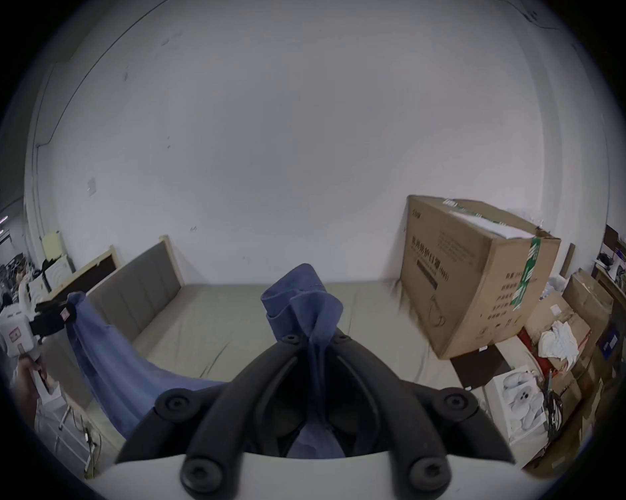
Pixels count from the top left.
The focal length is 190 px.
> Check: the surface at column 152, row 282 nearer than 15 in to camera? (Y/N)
N
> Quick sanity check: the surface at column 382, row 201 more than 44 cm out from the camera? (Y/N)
Y
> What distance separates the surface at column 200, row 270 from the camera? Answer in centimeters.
115.4 cm
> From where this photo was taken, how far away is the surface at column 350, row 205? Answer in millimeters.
927 mm
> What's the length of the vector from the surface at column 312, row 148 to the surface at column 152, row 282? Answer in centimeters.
120.0 cm
